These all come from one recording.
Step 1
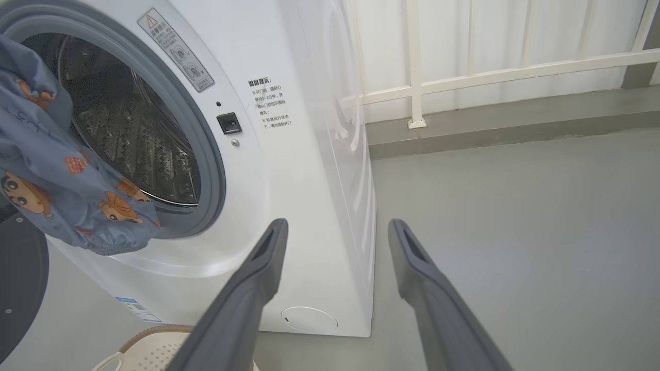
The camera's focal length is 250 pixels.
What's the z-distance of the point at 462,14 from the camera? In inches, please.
30.7
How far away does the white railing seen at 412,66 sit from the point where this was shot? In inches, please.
34.0
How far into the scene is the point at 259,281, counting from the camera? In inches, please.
2.9
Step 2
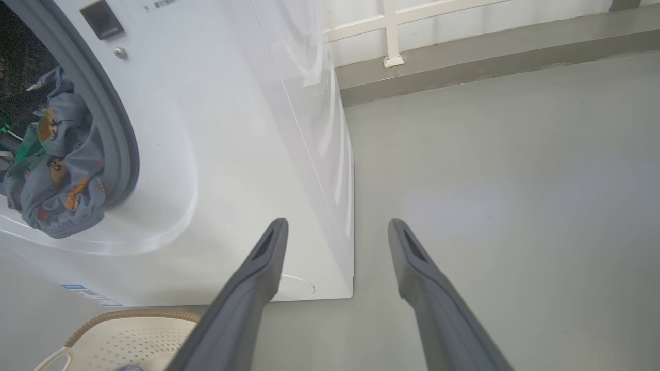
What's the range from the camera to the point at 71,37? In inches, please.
6.7
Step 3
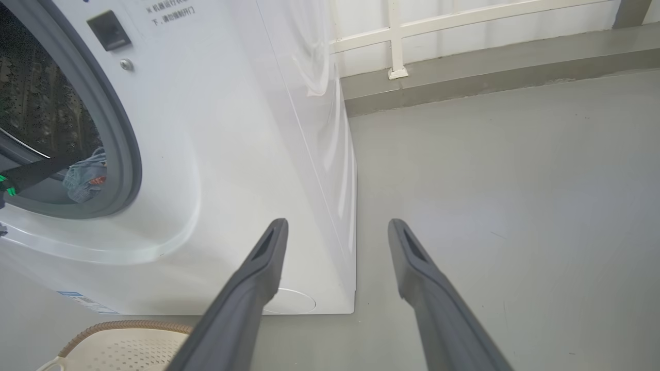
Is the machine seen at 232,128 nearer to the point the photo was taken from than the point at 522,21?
yep
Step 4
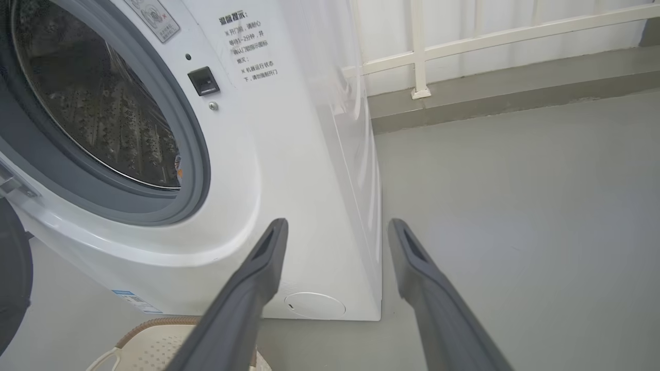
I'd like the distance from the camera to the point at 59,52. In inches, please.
16.2
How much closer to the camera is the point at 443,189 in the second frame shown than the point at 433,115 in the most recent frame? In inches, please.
13.0
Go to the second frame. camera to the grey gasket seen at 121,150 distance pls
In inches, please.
9.2
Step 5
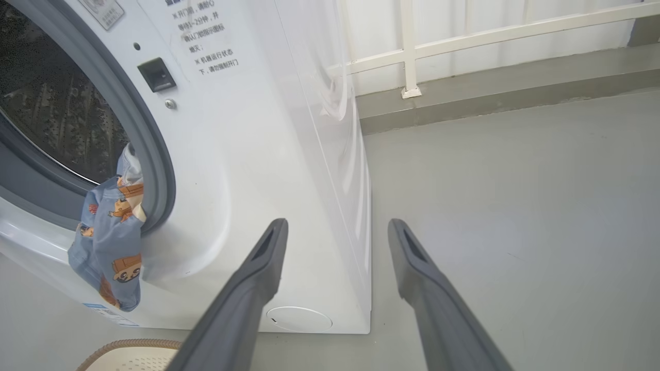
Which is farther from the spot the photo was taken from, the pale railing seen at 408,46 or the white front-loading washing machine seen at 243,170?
pale railing
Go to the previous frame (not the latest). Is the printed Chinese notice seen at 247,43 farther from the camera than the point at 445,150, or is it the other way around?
point at 445,150
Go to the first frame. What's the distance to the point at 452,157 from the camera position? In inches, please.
35.5
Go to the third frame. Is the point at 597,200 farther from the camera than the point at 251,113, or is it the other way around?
point at 597,200
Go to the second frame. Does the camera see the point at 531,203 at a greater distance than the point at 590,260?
yep
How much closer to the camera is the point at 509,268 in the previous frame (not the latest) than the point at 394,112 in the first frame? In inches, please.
22.6
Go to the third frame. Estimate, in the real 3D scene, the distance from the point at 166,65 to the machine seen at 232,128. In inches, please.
2.1
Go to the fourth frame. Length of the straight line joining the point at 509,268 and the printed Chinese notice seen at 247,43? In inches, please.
21.2
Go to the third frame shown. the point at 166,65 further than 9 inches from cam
nope
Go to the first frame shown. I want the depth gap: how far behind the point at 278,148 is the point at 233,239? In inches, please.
4.8
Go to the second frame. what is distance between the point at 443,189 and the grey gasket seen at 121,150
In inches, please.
21.5
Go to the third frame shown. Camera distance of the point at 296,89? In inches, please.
8.9
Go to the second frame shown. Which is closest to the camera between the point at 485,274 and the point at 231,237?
point at 231,237
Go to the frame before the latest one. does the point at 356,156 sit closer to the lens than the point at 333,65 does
nope
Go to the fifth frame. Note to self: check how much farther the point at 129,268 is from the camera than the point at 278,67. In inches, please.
5.2
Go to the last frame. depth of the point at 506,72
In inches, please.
34.6
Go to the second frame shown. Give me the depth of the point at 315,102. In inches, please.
12.5
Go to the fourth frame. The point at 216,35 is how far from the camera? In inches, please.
6.8
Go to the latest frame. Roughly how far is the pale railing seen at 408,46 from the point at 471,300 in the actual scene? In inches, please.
29.2
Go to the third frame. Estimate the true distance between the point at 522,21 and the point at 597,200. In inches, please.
27.6
